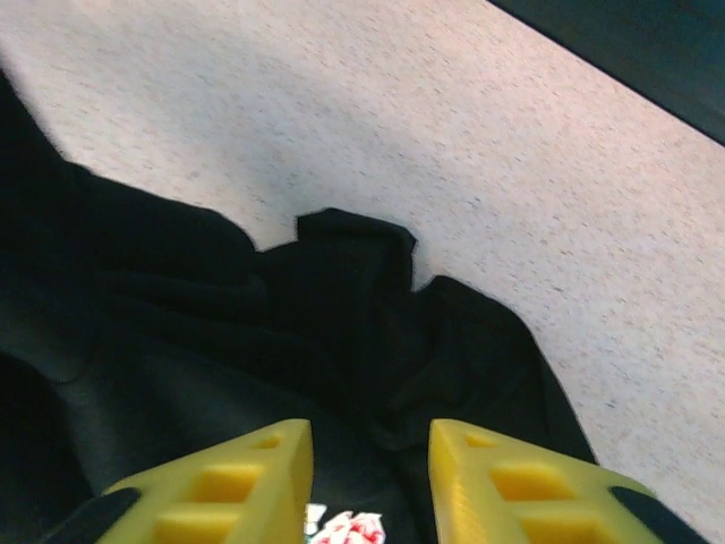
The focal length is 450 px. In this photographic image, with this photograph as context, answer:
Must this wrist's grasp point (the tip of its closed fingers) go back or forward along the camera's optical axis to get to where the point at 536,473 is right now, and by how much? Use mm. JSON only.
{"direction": "back", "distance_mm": 23}

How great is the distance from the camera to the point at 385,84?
0.455 m

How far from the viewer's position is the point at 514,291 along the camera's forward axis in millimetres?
382

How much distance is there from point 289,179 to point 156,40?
0.209 meters

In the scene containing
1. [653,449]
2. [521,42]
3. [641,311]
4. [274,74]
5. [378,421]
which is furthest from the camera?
[521,42]

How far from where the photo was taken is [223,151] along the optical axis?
398 millimetres

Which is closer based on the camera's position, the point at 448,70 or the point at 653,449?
the point at 653,449

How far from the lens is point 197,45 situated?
44.3 centimetres

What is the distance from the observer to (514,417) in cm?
32.7

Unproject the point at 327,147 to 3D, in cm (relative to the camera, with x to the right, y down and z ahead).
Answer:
(-3.4, -12.0, 41.4)

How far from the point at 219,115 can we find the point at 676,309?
1.495 ft

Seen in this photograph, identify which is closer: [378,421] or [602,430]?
[378,421]

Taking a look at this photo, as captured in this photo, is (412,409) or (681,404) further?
(681,404)

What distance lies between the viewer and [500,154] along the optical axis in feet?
1.440

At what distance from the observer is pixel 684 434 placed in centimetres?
35.2

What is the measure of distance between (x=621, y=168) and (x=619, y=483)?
0.473m

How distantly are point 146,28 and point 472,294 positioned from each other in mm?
413

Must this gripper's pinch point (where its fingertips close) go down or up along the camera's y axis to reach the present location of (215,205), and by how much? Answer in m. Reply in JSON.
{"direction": "up", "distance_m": 0.095}

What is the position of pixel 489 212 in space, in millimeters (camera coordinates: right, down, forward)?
(116, -59, 410)

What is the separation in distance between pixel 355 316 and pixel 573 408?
0.641 feet

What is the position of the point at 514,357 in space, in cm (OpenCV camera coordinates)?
(11.6, 6.3, 34.2)

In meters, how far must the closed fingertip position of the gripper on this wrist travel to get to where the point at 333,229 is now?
0.265

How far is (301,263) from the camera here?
0.325m

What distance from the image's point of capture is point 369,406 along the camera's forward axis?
286 mm

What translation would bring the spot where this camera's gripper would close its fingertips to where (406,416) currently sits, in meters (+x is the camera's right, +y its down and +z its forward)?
(0.026, 0.055, 0.192)

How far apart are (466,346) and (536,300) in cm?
8.9

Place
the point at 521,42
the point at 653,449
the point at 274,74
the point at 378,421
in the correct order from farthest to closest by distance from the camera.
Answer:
the point at 521,42 > the point at 274,74 > the point at 653,449 > the point at 378,421
